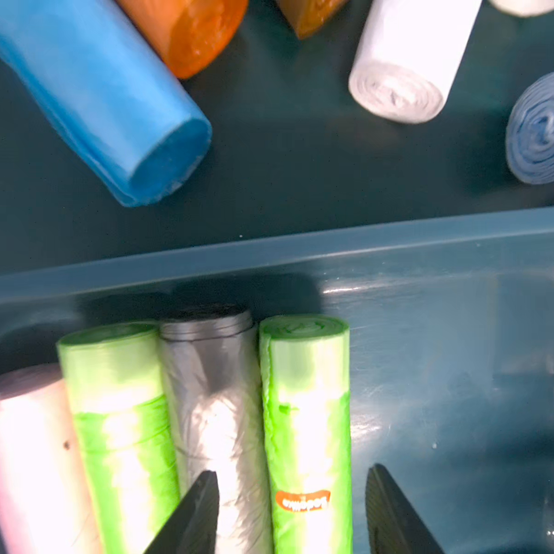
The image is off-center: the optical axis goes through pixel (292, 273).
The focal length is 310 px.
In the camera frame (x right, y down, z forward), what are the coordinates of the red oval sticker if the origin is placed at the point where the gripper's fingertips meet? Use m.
(0.011, 0.036, 0.044)

